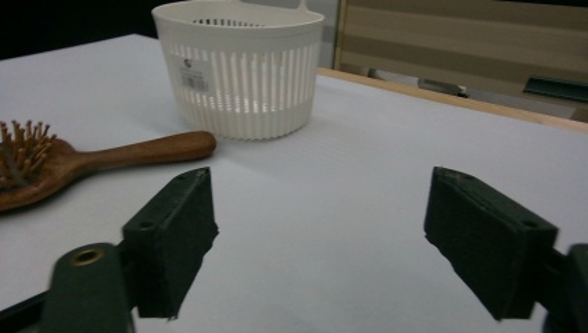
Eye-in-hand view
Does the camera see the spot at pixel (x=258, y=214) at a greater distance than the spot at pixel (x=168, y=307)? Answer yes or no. yes
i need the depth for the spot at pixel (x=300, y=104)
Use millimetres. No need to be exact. 282mm
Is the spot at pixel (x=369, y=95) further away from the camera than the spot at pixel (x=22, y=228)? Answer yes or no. yes
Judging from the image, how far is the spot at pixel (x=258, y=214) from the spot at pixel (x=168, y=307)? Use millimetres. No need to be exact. 139mm
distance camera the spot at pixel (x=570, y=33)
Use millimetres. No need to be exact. 1021mm
